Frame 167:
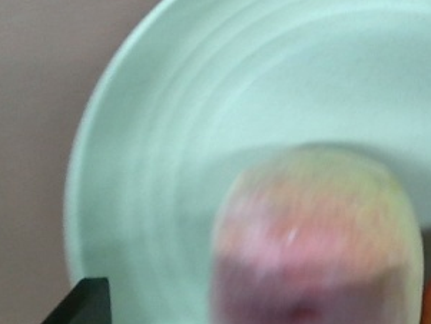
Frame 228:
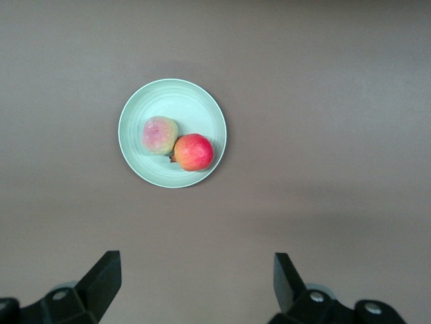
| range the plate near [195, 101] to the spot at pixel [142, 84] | 0.119 meters |
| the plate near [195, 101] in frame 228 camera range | 0.552 meters |
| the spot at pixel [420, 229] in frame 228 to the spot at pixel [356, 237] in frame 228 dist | 0.142 meters |
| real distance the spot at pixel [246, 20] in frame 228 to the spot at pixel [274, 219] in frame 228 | 0.427 meters |
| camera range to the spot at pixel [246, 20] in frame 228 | 0.530 meters |
